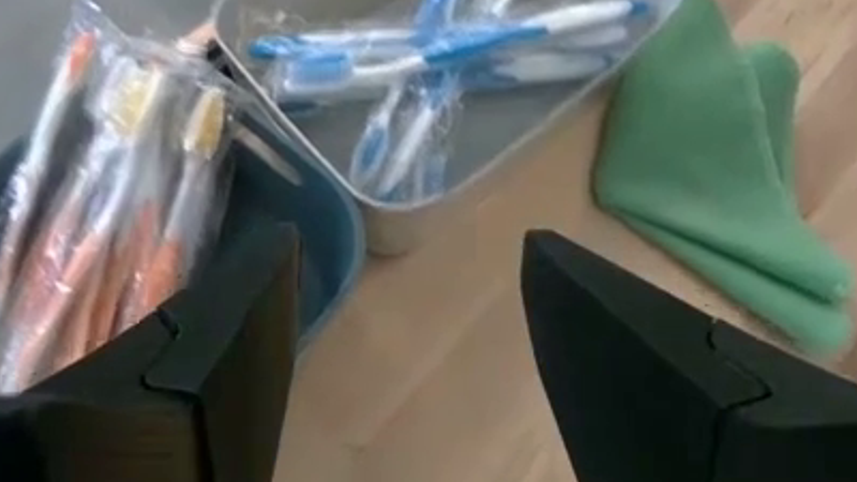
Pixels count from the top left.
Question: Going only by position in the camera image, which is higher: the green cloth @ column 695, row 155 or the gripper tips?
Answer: the green cloth @ column 695, row 155

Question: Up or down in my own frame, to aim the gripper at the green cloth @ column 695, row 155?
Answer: down

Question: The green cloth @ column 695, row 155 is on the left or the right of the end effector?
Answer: right

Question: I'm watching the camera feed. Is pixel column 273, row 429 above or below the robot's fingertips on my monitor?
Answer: below

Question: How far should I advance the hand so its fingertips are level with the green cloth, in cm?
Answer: about 24.0 cm

